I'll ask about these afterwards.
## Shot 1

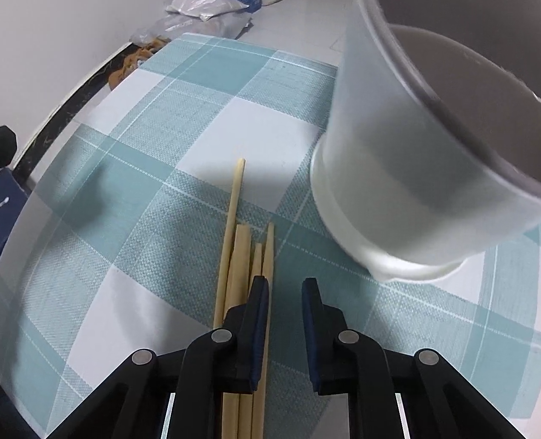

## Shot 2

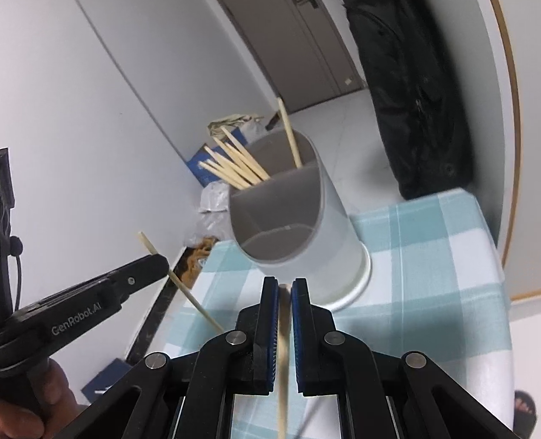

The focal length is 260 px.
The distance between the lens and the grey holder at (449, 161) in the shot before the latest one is 5.0 centimetres.
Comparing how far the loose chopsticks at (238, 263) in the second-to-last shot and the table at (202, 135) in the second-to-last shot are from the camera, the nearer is the loose chopsticks.
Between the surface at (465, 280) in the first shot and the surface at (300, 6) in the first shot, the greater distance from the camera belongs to the surface at (300, 6) in the first shot.
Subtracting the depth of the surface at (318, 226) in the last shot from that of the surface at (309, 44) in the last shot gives 178.0 centimetres.
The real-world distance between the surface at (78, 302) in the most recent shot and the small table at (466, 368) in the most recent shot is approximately 27.3 centimetres.
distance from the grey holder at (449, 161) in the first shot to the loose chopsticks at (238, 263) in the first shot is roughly 10.7 centimetres
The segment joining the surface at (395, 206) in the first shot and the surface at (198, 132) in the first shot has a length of 14.1 centimetres.
